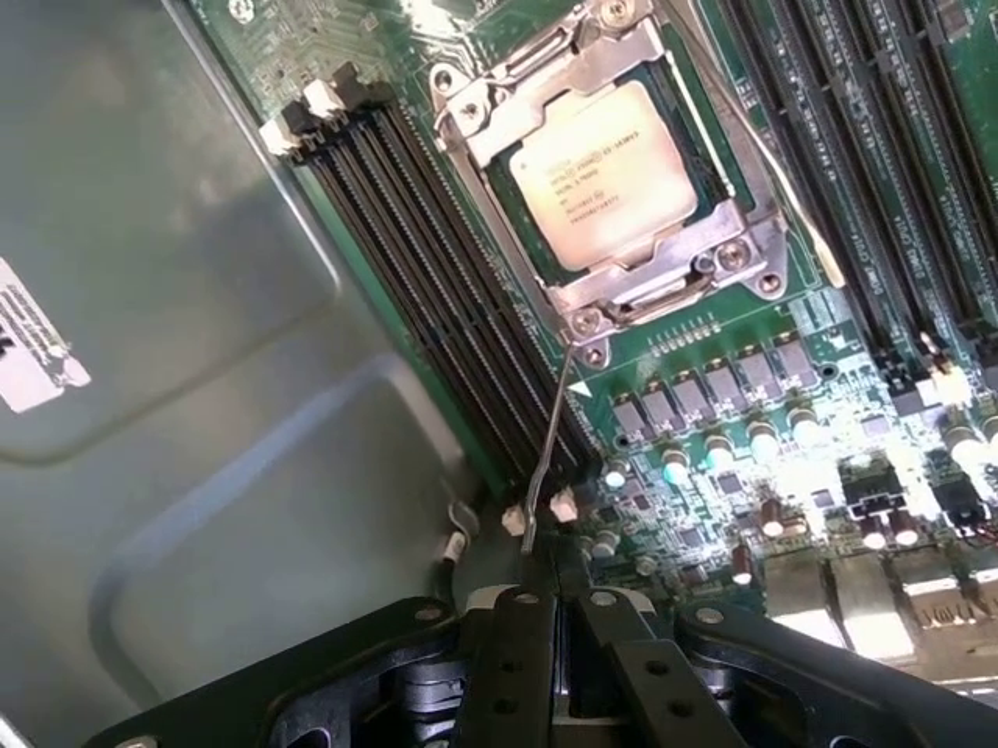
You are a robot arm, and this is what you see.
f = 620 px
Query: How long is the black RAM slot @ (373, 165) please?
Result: The object referred to as the black RAM slot @ (373, 165) is roughly 0.12 meters long.
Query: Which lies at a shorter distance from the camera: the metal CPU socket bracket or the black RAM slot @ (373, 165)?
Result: Between the metal CPU socket bracket and the black RAM slot @ (373, 165), the one closer to the camera is the metal CPU socket bracket.
